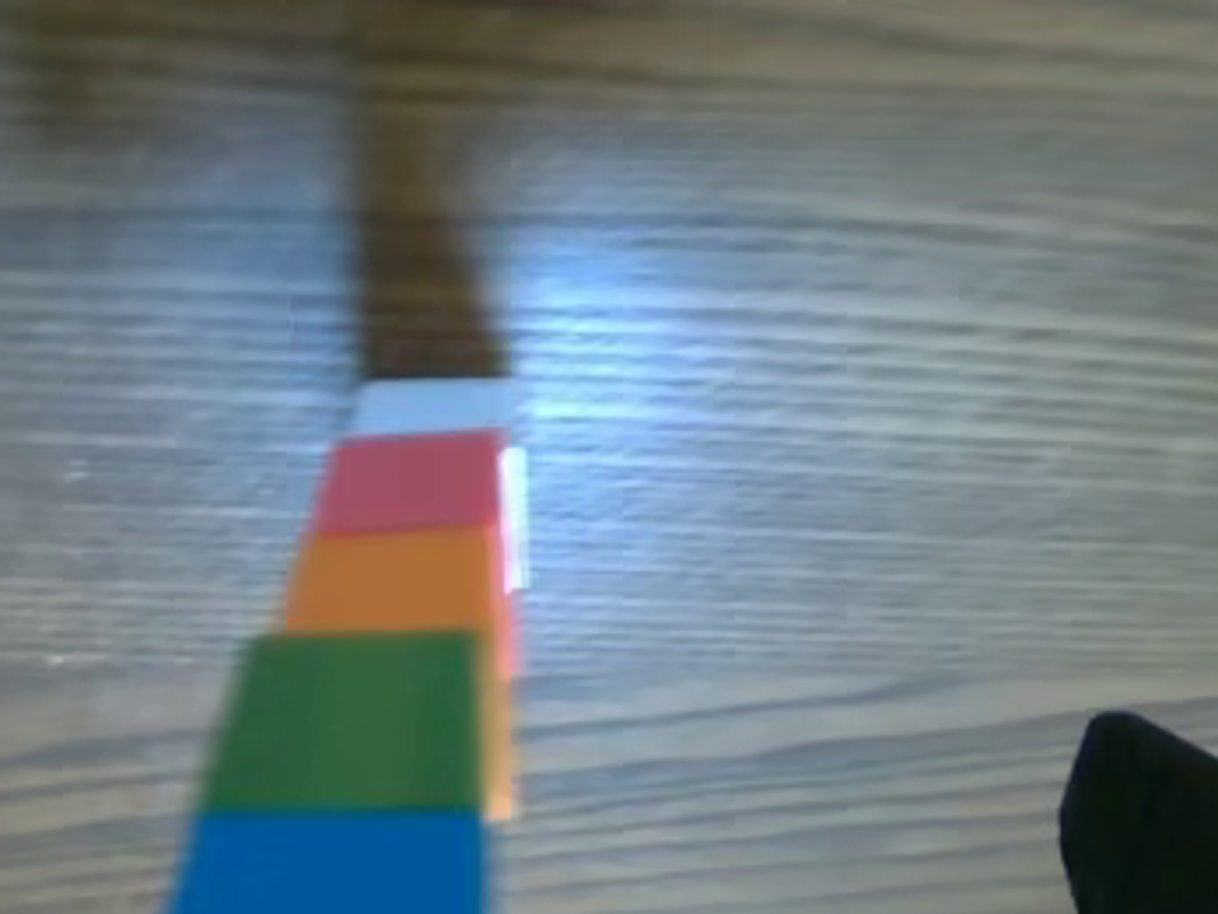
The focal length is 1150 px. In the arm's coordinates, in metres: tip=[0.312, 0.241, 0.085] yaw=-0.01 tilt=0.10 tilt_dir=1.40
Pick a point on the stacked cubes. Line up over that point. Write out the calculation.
Stacked cubes: pixel (390, 705)
Spot straight below the gripper: (509, 563)
Gap right in the picture ≈ -0.012 m
Gap up in the picture ≈ -0.003 m
Picture right, in the arm's axes = (cos(yaw), sin(yaw)) = (cos(-0.01), sin(-0.01)) = (1.000, -0.010)
Picture up, in the arm's axes = (-sin(yaw), cos(yaw)) = (0.010, 1.000)
Move = gap right × picture right + gap up × picture up = -0.012 × (1.000, -0.010) + (-0.003) × (0.010, 1.000) = (-0.012, -0.003) m
Goal = tip + move = (0.312, 0.241) + (-0.012, -0.003) = (0.300, 0.238) m
Length of the move = √((-0.012)² + (-0.003)²) = 0.012 m
Already lined up (within 0.02 m)? 0.012 < 0.02, so yes
